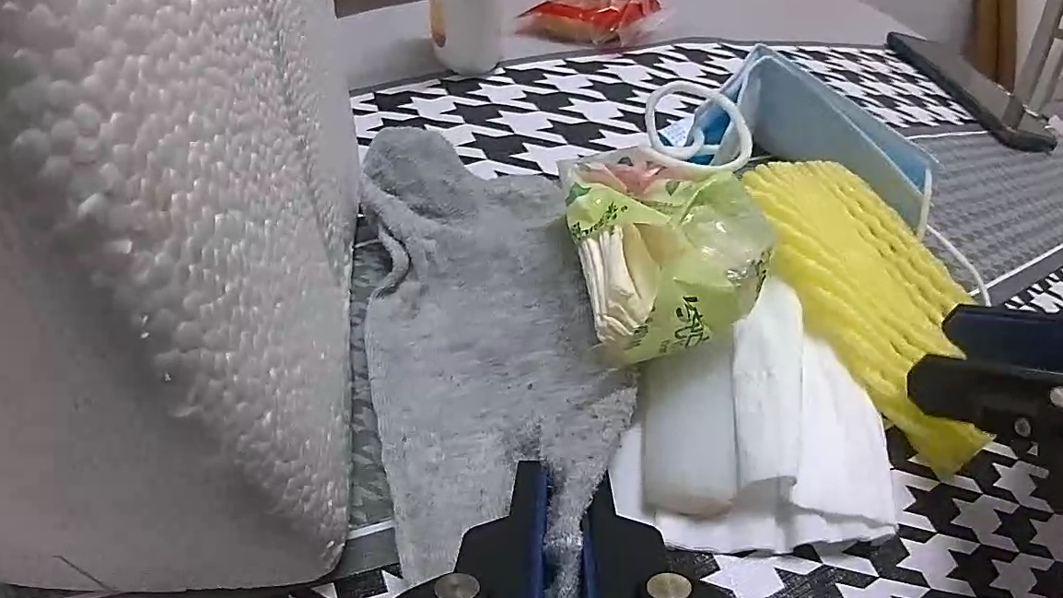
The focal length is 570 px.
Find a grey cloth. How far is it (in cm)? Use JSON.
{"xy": [490, 373], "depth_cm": 15.0}
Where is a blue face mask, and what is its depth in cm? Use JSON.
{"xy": [797, 120], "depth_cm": 20.6}
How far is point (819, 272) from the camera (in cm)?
15.0
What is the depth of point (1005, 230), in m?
0.22
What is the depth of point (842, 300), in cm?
14.7
